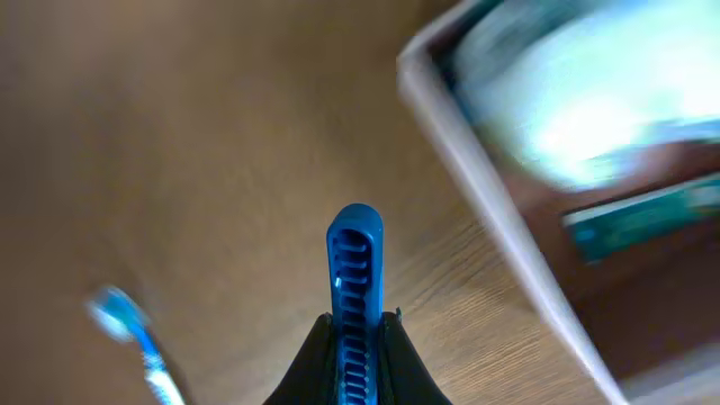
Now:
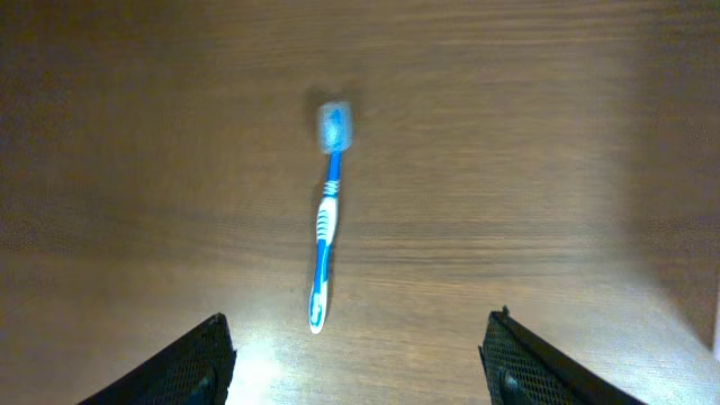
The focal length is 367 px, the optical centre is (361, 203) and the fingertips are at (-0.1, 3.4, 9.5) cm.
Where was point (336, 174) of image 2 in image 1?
[154, 349]
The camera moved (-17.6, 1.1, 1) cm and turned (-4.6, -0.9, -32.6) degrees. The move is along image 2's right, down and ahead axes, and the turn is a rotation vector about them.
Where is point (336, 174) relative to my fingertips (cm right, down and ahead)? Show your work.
Same point in image 1: (154, 349)
Lens distortion: small
With the camera's turn undone = (154, 349) rotated by (4.6, 0.9, 32.6) degrees = (127, 188)
Shift in x = 127 - 336 = -209 px
Pixels from centre = 127 - 361 = -234 px
Depth = (focal length * move right - pixels from centre * move ahead) / shift = (367 * (-17.6) - (-234) * 1) / (-209) = (-6459.2 - (-234)) / (-209) = -6225.2 / (-209) = 29.8 cm
Right of the camera = (x - centre x) * depth / focal length = (336 - 361) * 29.8 / 367 = -2.0 cm
Down from the camera = (y - centre y) * depth / focal length = (174 - 203) * 29.8 / 367 = -2.4 cm
From the fingertips = (right, down, depth) - fingertips = (-2.0, -2.4, 29.8) - (-0.1, 3.4, 9.5) = (-1.9, -5.8, 20.3) cm
If I closed now, would that point be between the fingertips? no
